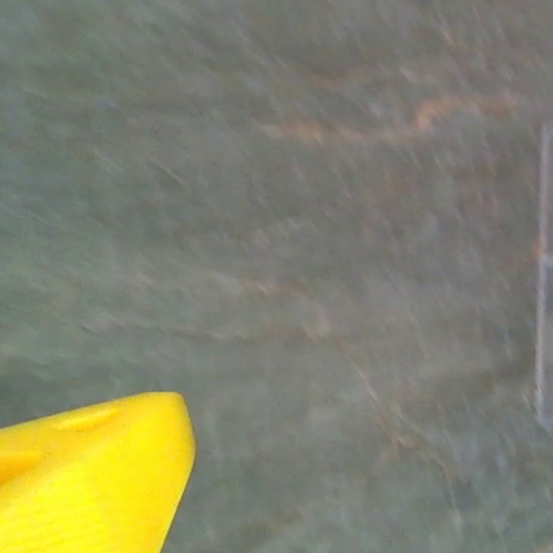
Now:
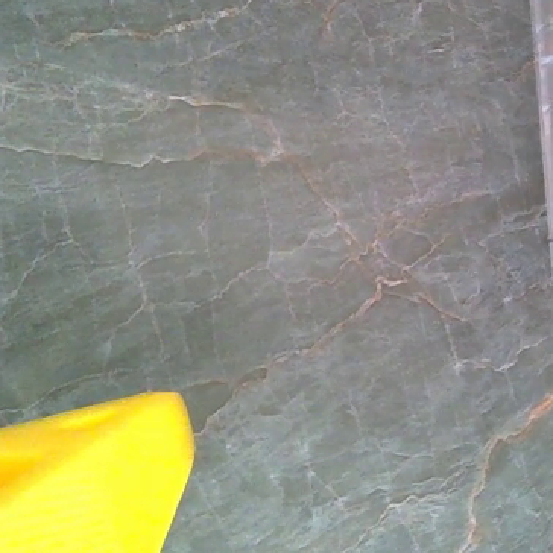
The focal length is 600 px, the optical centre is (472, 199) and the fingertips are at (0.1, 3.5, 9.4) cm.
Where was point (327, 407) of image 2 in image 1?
out of view
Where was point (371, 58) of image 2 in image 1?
[397, 257]
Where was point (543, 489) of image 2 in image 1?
out of view
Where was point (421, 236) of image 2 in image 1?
[430, 400]
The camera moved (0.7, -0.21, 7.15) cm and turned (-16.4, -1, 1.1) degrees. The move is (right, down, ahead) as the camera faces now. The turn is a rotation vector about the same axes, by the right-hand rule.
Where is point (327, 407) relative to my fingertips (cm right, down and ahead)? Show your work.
In image 1: out of view, so can't triangulate
Depth by eye ≈ 22.8 cm
Right of the camera = (x − centre x) × depth ÷ focal length = (327 − 472) × 22.8 ÷ 600 = -5.5 cm
Down from the camera = (y − centre y) × depth ÷ focal length = (407 − 199) × 22.8 ÷ 600 = 7.9 cm
From the fingertips = (right, down, depth) − fingertips = (-5.5, 7.9, 22.8) − (0.1, 3.5, 9.4) = (-5.6, 4.4, 13.4) cm
Between the fingers? no
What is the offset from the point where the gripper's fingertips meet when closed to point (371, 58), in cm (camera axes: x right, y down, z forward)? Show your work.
In image 1: (397, 257)
Lens distortion: small
Without the rotation = (397, 257) rotated by (16.4, 1, -1.1) degrees = (406, 85)
Shift in x = 406 − 371 = 35 px
Pixels from centre = 406 − 472 = -66 px
Depth = (focal length × move right − pixels from centre × move ahead) ÷ shift = (600 × 0.7 − (-66) × 7.15) ÷ 35 = (420 − (-471.9)) ÷ 35 = 891.9 ÷ 35 = 25.5 cm
Right of the camera = (x − centre x) × depth ÷ focal length = (371 − 472) × 25.5 ÷ 600 = -4.3 cm
Down from the camera = (y − centre y) × depth ÷ focal length = (58 − 199) × 25.5 ÷ 600 = -6.0 cm
From the fingertips = (right, down, depth) − fingertips = (-4.3, -6.0, 25.5) − (0.1, 3.5, 9.4) = (-4.4, -9.5, 16.1) cm
Between the fingers? no
